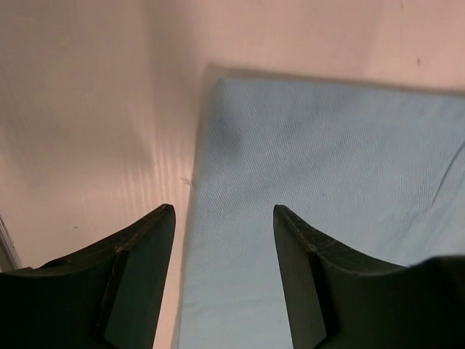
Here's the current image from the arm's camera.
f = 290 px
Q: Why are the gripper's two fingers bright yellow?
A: They aren't yellow; both of the gripper's fingers are black.
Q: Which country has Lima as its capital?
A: Peru
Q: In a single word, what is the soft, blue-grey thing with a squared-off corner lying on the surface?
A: Fabric
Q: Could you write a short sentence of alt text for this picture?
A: Two dark gripper fingers reach over a piece of plain cloth laid on a pale, pinkish-tan surface.
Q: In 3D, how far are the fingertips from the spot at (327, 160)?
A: 0.086 m
